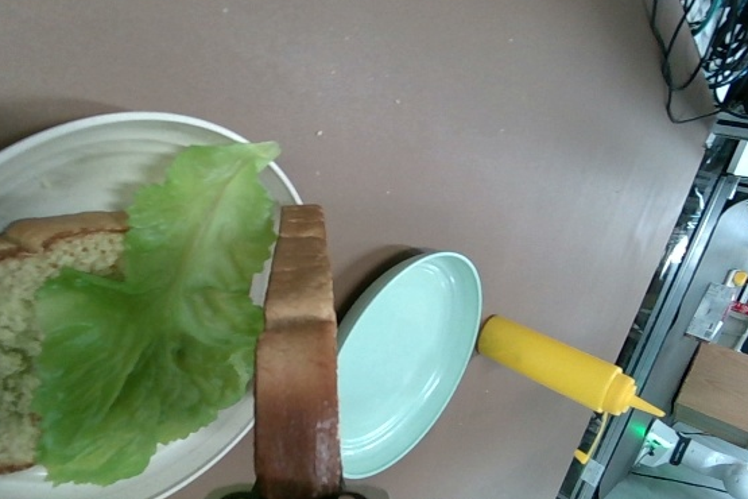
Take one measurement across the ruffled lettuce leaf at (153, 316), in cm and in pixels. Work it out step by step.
Physical span ~ 12.2 cm
Endpoints: (148, 461), (159, 183)
Span in pixels = sqrt((159 - 148)**2 + (461 - 183)**2) = 278 px
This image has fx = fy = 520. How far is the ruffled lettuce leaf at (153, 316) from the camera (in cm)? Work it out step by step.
Depth = focal length * physical span / span in pixels = 520 * 12.2 / 278 = 22.8 cm
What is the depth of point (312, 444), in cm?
11.4
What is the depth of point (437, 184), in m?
0.416
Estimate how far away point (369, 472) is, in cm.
44.4
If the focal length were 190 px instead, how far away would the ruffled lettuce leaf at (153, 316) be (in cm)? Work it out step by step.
Depth = focal length * physical span / span in pixels = 190 * 12.2 / 278 = 8.3 cm
